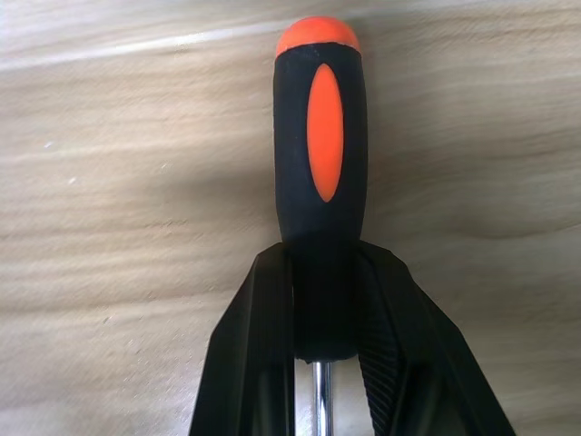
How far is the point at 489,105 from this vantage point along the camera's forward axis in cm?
10.6

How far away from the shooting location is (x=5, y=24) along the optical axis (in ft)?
0.375

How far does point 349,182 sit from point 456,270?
44mm

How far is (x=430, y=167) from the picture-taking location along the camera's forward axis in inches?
4.17

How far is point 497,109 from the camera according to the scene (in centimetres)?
10.6

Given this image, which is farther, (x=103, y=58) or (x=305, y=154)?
(x=103, y=58)

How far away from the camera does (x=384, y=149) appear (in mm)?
107

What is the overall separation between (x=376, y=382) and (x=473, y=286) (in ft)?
0.163

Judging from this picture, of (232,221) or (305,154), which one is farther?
(232,221)

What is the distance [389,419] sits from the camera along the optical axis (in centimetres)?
6.7

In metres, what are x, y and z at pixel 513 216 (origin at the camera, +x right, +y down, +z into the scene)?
(0.066, -0.001, 0.105)

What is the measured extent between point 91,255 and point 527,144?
0.137m

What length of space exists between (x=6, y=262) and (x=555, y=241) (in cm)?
16.8

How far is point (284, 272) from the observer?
0.258ft

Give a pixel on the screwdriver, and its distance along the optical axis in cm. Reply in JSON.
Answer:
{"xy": [321, 183], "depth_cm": 8.8}

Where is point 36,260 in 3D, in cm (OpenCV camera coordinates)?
(-8.0, 1.3, 11.1)

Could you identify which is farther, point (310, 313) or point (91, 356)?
point (91, 356)

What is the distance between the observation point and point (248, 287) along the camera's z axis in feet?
0.252
